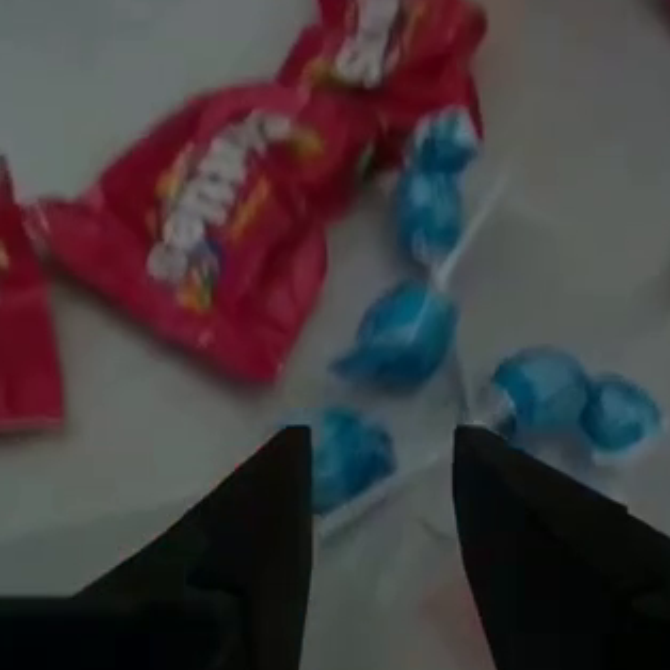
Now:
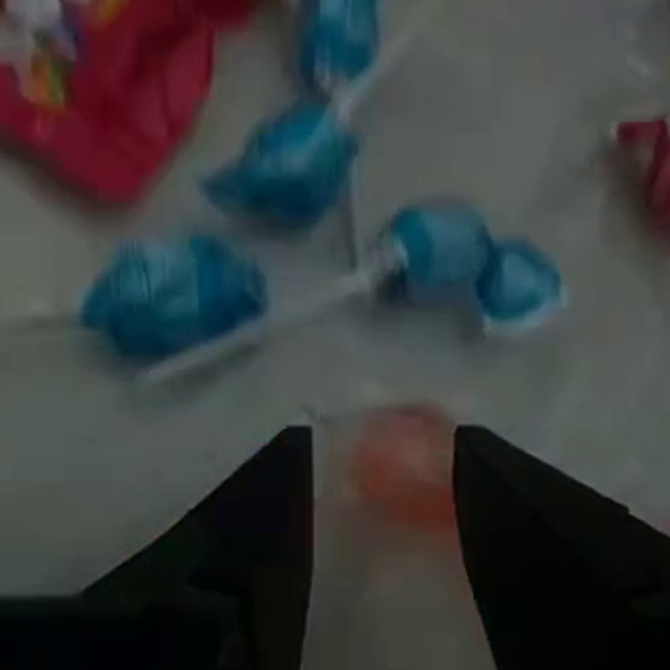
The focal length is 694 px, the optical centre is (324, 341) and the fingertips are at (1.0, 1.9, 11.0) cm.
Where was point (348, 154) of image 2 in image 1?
[451, 320]
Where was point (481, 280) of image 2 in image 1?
[584, 416]
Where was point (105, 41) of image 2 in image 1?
[241, 253]
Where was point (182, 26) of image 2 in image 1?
[300, 231]
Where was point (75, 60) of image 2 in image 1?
[218, 271]
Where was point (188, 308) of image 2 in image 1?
[330, 471]
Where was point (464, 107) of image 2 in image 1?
[548, 258]
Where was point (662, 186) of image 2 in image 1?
out of view
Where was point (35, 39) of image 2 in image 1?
[187, 259]
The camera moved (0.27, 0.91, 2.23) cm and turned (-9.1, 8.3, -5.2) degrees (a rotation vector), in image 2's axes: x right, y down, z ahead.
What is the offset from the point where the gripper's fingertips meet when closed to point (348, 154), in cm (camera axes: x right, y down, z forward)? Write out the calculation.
Same point in image 1: (451, 320)
Lens distortion: small
Without the rotation = (451, 320) rotated by (9.1, -8.3, 5.2) degrees = (357, 217)
Parallax in y = 217 − 154 = 63 px
Pixels from centre = 217 − 341 = -124 px
Depth = (focal length × move down − pixels from centre × move ahead) / parallax = (694 × 0.91 − (-124) × 2.23) / 63 = (631.54 − (-276.52)) / 63 = 908.06 / 63 = 14.4 cm
Right of the camera = (x − centre x) × depth / focal length = (348 − 324) × 14.4 / 694 = 0.5 cm
Down from the camera = (y − centre y) × depth / focal length = (154 − 341) × 14.4 / 694 = -3.9 cm
From the fingertips = (right, down, depth) − fingertips = (0.5, -3.9, 14.4) − (1.0, 1.9, 11.0) = (-0.5, -5.8, 3.4) cm
Between the fingers? no
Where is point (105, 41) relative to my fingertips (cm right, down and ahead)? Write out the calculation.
Same point in image 1: (241, 253)
Lens distortion: small
Without the rotation = (241, 253) rotated by (9.1, -8.3, 5.2) degrees = (146, 121)
Parallax in y = 121 − 41 = 80 px
Pixels from centre = 121 − 341 = -220 px
Depth = (focal length × move down − pixels from centre × move ahead) / parallax = (694 × 0.91 − (-220) × 2.23) / 80 = (631.54 − (-490.6)) / 80 = 1122.14 / 80 = 14.0 cm
Right of the camera = (x − centre x) × depth / focal length = (105 − 324) × 14.0 / 694 = -4.4 cm
Down from the camera = (y − centre y) × depth / focal length = (41 − 341) × 14.0 / 694 = -6.1 cm
From the fingertips = (right, down, depth) − fingertips = (-4.4, -6.1, 14.0) − (1.0, 1.9, 11.0) = (-5.4, -8.0, 3.0) cm
Between the fingers? no
